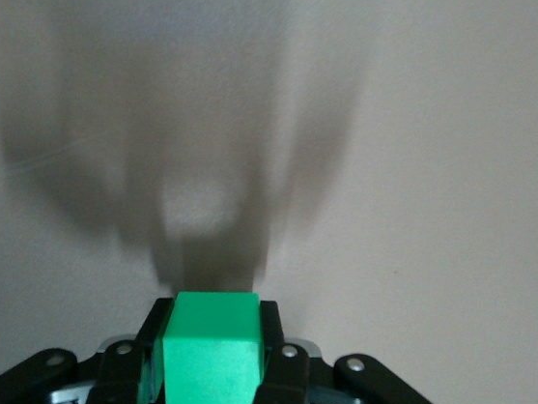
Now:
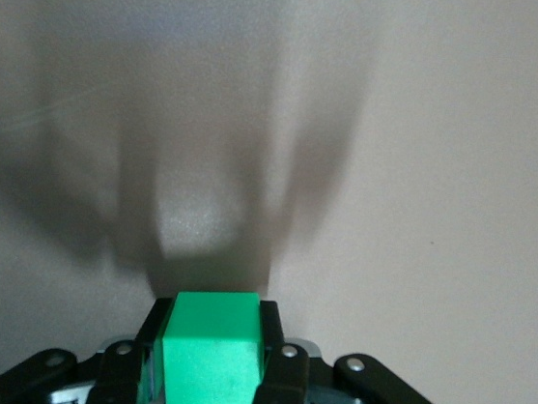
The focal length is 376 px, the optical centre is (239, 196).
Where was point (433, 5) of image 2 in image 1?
[384, 66]
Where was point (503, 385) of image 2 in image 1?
[471, 403]
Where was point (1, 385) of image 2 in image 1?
on the gripper
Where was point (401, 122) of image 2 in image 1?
[361, 165]
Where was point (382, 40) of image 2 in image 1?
[340, 95]
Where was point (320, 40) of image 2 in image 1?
[284, 96]
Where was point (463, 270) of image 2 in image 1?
[426, 296]
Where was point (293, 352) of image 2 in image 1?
on the gripper
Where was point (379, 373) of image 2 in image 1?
on the gripper
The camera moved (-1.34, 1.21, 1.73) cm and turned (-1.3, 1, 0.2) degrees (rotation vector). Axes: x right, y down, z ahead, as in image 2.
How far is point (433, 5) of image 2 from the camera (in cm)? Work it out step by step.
Match in image 1: (384, 66)
Lens distortion: small
Corrected for the turn = (384, 66) rotated by (1.3, -1, -0.2) degrees = (377, 57)
Parallax in x = 377 - 433 = -56 px
Pixels from centre = 377 - 239 = 138 px
Depth = (focal length × move right - pixels from centre × move ahead) / parallax = (376 × (-1.34) - 138 × 1.73) / (-56) = (-503.84 - 238.74) / (-56) = -742.58 / (-56) = 13.3 cm
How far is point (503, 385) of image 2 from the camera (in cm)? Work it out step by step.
Match in image 1: (471, 403)
Lens distortion: small
Corrected for the turn = (471, 403) rotated by (1.3, -1, -0.2) degrees = (460, 389)
Parallax in x = 460 - 503 = -43 px
Pixels from centre = 460 - 239 = 221 px
Depth = (focal length × move right - pixels from centre × move ahead) / parallax = (376 × (-1.34) - 221 × 1.73) / (-43) = (-503.84 - 382.33) / (-43) = -886.17 / (-43) = 20.6 cm
